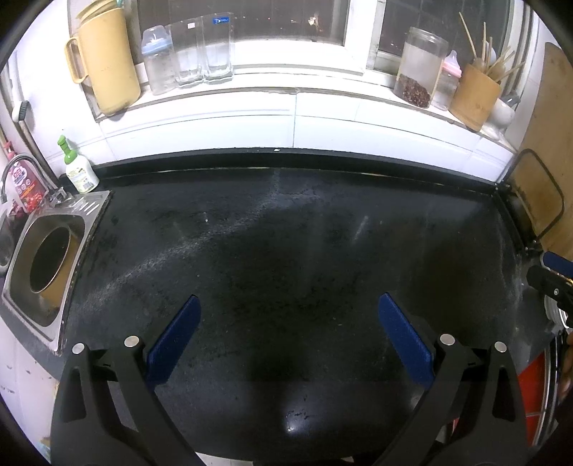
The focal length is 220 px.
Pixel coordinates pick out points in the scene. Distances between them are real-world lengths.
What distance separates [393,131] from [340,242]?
0.846ft

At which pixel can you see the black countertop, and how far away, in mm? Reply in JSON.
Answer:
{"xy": [286, 233], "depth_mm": 358}

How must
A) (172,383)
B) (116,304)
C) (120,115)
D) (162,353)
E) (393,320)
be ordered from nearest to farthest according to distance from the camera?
(162,353)
(393,320)
(172,383)
(116,304)
(120,115)

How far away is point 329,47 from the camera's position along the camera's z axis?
30.7cm

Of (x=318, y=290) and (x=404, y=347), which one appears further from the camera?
(x=318, y=290)

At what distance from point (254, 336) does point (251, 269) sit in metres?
0.100

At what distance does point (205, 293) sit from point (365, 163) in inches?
15.51

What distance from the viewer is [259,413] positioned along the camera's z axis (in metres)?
0.206

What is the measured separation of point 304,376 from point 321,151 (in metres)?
0.400

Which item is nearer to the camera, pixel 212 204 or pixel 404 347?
pixel 404 347

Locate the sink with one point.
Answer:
(49, 261)

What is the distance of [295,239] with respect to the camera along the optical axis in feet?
1.158

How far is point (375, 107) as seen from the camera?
337mm

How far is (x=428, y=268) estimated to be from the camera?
328 mm

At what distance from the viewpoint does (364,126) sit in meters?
0.375

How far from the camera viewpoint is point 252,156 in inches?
16.73

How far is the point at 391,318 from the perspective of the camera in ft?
0.304

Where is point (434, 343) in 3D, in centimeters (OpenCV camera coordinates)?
(5.9, 4.4, 6.5)

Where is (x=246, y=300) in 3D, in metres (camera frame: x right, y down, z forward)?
(-0.056, 0.094, 0.293)
